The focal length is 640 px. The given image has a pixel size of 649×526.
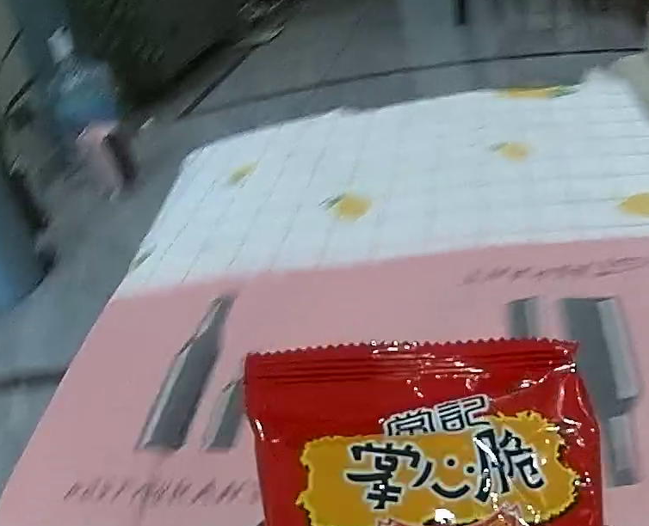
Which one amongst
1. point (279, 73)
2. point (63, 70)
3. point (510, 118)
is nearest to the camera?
point (510, 118)

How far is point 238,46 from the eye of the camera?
138.85 inches

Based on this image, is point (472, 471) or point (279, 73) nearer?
point (472, 471)

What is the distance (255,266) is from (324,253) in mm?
66

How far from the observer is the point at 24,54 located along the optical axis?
7.445ft

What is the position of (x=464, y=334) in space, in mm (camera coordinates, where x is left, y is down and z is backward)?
(-96, 49, -435)

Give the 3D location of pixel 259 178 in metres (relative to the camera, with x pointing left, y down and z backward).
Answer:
(0.079, -0.102, -0.765)

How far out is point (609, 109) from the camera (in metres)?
0.708

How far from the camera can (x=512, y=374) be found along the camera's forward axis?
4.49 inches

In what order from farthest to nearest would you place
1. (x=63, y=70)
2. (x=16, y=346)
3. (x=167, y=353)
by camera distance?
(x=63, y=70) → (x=16, y=346) → (x=167, y=353)

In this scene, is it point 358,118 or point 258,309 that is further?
point 358,118

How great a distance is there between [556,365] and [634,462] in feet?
0.808

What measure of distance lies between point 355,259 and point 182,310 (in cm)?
16.0

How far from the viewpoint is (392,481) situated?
107 mm

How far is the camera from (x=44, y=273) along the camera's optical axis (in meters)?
1.705

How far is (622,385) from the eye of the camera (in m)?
0.358

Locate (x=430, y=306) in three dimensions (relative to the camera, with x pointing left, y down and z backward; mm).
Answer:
(-79, 32, -473)

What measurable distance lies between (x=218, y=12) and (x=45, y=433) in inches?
130.91

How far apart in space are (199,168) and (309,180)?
22.3cm

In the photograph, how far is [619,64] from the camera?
884 mm

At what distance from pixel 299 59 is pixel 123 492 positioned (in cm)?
276.9

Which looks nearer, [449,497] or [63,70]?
[449,497]

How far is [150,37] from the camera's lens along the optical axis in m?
2.714
